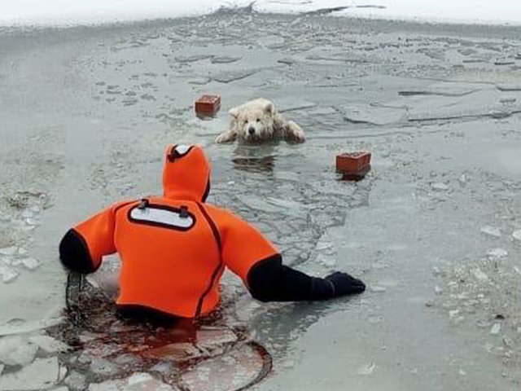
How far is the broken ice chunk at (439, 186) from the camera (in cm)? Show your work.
Edges: (431, 187), (448, 186)
Physical size ≈ 12.2 cm
Apparent size = √((448 - 431)² + (187 - 186)²) = 17 px
Focal length ≈ 940 px
Depth = focal length · physical size / apparent size = 940 · 12.2 / 17 = 674.6 cm
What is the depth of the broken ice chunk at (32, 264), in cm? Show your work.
Edges: (22, 259), (38, 267)
Physical size ≈ 10.2 cm
Apparent size = √((38 - 22)² + (267 - 259)²) = 18 px
Depth = focal length · physical size / apparent size = 940 · 10.2 / 18 = 532.7 cm
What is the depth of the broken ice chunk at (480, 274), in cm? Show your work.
Edges: (472, 269), (486, 280)
Physical size ≈ 10.1 cm
Apparent size = √((486 - 472)² + (280 - 269)²) = 18 px
Depth = focal length · physical size / apparent size = 940 · 10.1 / 18 = 527.4 cm
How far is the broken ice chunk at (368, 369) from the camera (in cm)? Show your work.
Edges: (358, 373), (375, 365)
Physical size ≈ 8.5 cm
Apparent size = √((375 - 358)² + (373 - 365)²) = 19 px
Depth = focal length · physical size / apparent size = 940 · 8.5 / 19 = 420.5 cm
